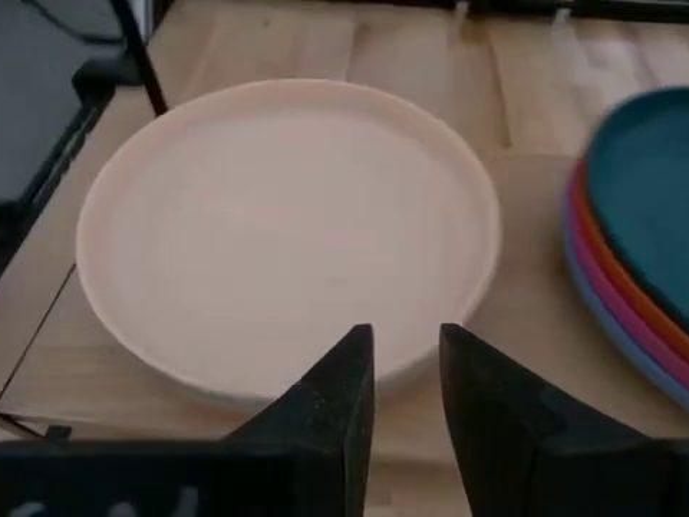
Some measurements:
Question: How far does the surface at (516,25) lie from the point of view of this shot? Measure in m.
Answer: 0.48

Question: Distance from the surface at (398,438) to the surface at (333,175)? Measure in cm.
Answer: 14

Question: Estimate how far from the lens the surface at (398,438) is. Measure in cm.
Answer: 19

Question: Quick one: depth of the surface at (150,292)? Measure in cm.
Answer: 21

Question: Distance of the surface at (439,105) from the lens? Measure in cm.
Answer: 40

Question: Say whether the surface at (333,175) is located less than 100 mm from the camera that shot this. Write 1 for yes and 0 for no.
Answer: 0

